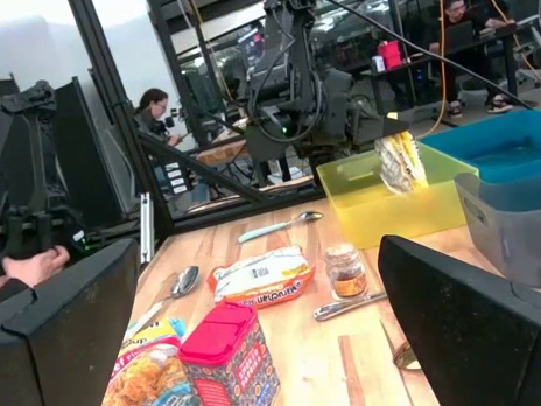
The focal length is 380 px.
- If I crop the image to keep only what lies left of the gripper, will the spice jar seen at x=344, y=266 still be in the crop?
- no
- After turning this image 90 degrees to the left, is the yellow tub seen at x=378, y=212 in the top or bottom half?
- top
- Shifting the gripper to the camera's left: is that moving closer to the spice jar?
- no
